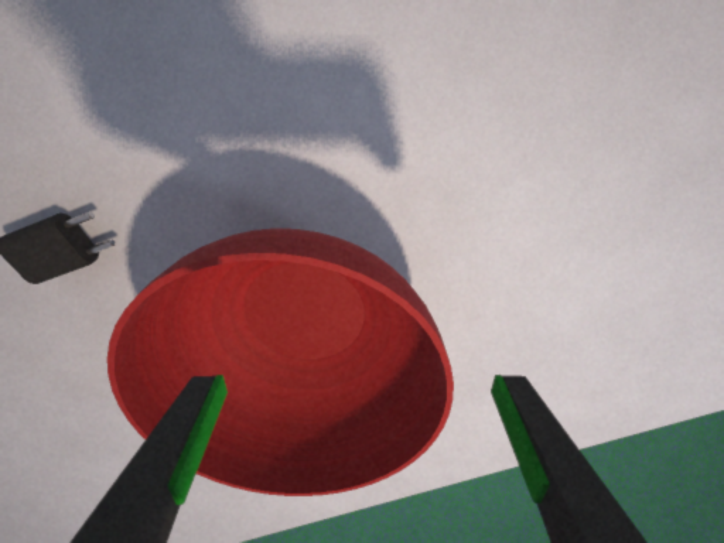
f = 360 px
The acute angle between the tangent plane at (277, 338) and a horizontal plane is 0 deg.
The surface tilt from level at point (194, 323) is 49 deg.
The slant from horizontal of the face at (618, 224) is 0 deg.
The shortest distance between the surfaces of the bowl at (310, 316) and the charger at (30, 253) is 5.5 cm.
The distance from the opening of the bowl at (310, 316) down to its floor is 7.6 cm.
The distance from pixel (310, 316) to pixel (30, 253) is 17.1 cm.
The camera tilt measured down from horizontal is 60 deg.
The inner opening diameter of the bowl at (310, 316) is 16.8 cm.
